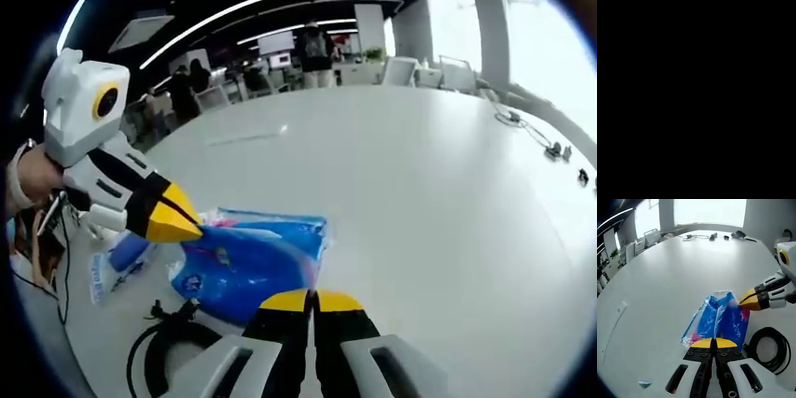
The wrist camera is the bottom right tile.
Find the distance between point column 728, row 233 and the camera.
1012 millimeters.
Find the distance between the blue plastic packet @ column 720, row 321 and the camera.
133 millimeters.
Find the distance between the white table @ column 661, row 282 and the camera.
286 millimeters.
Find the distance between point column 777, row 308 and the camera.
103 millimeters.
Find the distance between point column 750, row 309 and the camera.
145 millimeters.
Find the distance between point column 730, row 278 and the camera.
260 millimeters.
